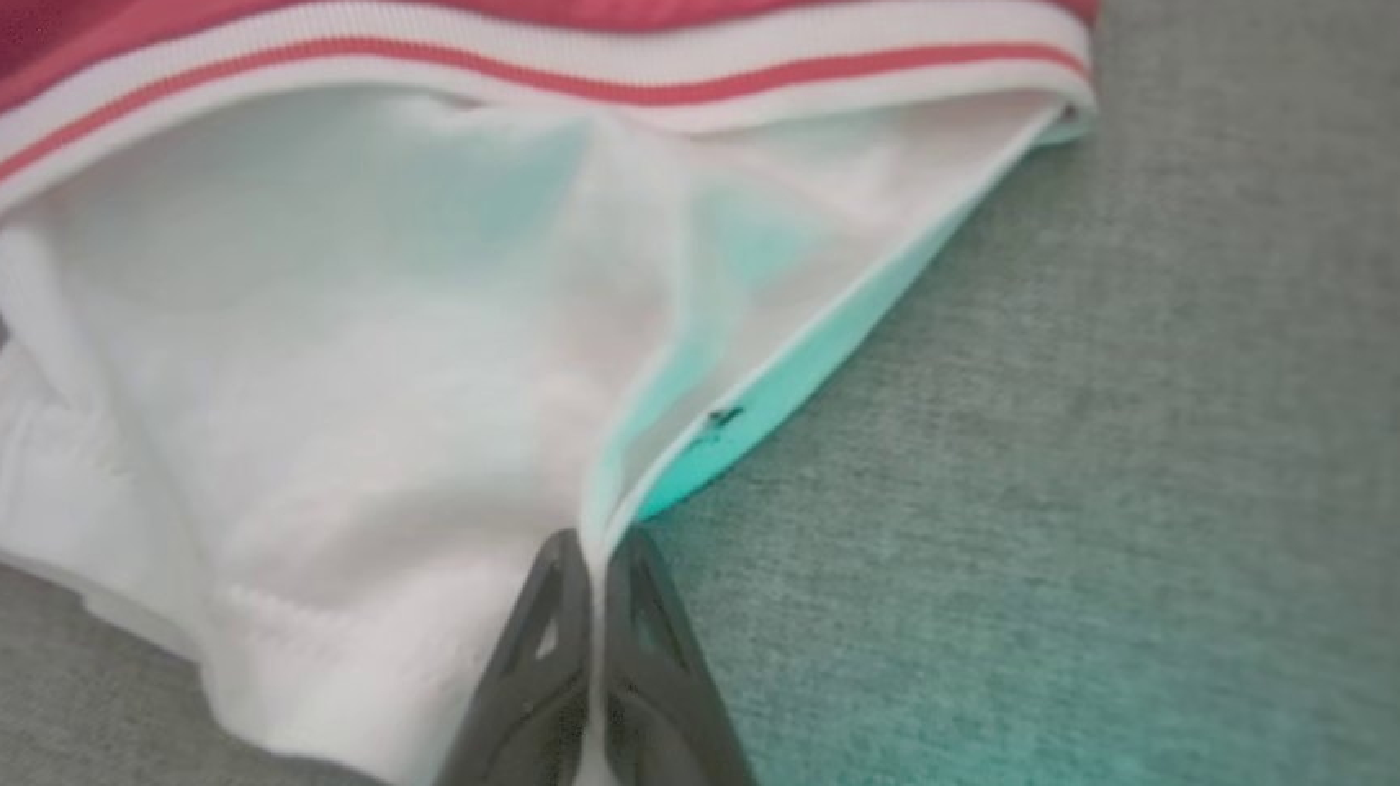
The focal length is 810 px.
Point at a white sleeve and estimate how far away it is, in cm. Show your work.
Position in the image: (324, 391)
Edge pixels: (275, 96), (684, 491)
Apparent span = √((684 − 275)² + (491 − 96)²) = 569 px
Real span ≈ 7.1 cm
Depth = focal length × real span / apparent span = 810 × 7.1 / 569 = 10.1 cm
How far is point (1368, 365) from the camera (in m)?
0.091
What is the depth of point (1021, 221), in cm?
10.1
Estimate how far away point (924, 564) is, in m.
0.092
